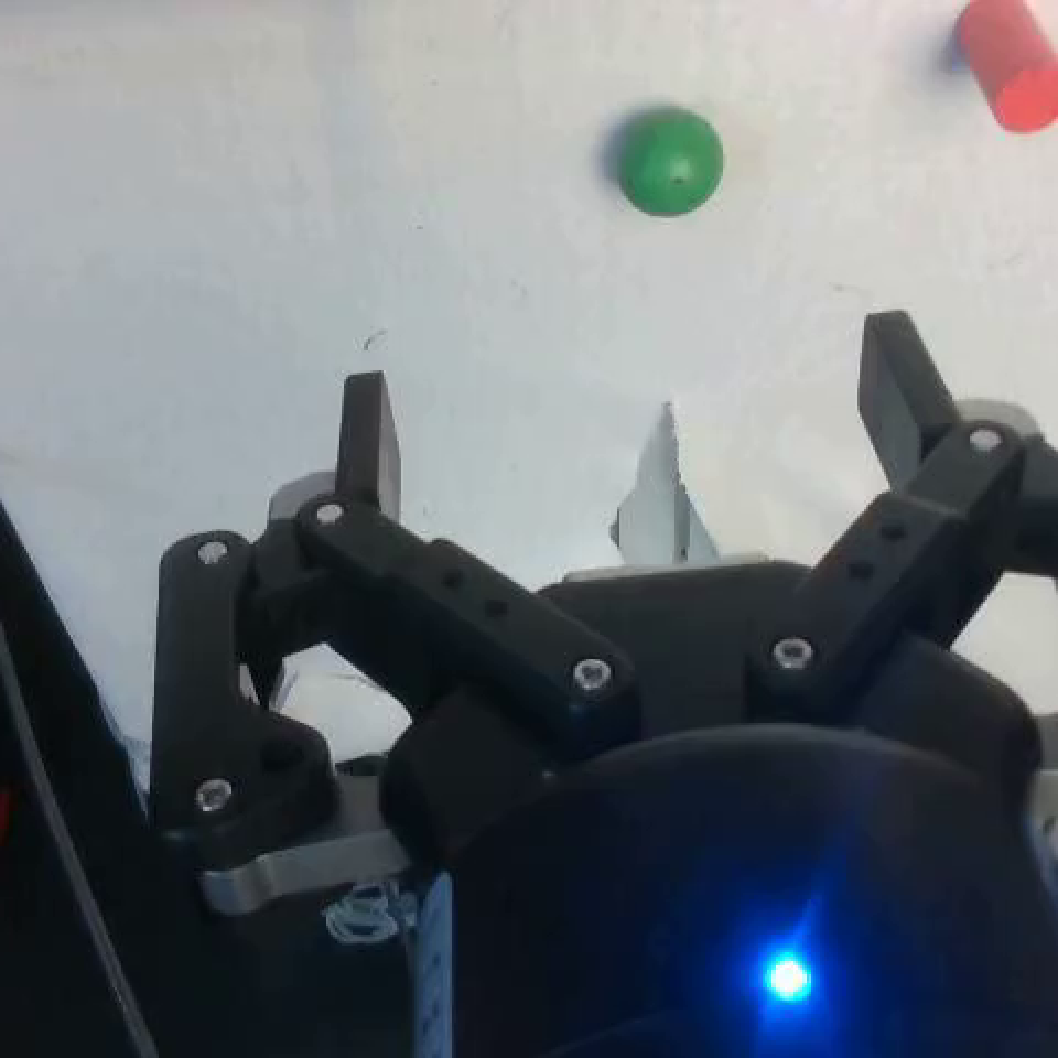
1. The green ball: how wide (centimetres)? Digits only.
4.1
